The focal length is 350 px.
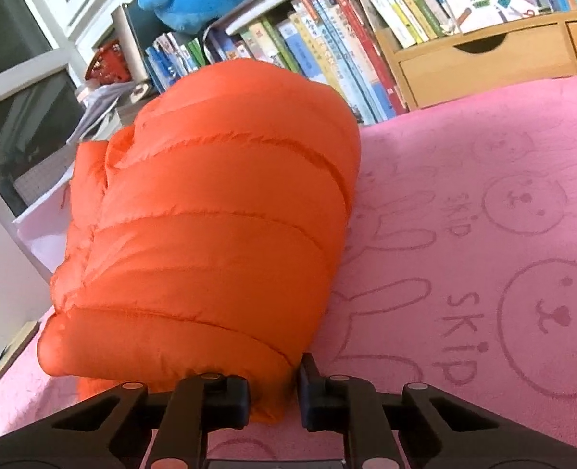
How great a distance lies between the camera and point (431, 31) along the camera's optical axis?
1.386 feet

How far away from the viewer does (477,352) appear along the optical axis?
130 mm

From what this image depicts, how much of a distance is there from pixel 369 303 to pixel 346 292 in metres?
0.020

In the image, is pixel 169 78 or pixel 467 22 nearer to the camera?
pixel 467 22

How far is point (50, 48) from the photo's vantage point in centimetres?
75.6

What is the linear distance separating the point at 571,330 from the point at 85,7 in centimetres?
105.3

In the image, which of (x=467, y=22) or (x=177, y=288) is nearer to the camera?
(x=177, y=288)

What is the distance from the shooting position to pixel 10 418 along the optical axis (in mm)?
290

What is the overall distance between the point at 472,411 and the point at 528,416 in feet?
0.179

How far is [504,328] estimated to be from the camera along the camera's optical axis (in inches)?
5.20

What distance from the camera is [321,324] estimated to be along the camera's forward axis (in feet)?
0.638

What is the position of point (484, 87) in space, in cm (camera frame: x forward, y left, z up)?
(37.5, -24.2, 18.9)

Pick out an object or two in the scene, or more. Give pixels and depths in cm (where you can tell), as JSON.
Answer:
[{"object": "pink cover", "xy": [509, 234], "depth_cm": 17.7}, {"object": "bookshelf", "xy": [317, 42], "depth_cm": 47.9}, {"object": "orange jacket", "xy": [211, 234]}]

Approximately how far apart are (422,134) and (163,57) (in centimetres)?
41.8

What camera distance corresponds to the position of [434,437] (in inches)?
2.39

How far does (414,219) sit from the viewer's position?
0.239m

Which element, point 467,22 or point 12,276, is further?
point 12,276

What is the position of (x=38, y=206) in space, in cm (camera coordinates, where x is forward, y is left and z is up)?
(66.6, 55.4, 7.9)
